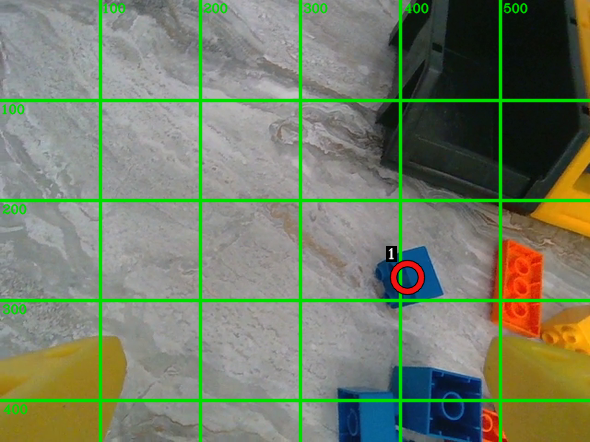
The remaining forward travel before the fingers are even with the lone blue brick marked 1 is 11 cm.
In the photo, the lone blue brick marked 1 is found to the right of the gripper.
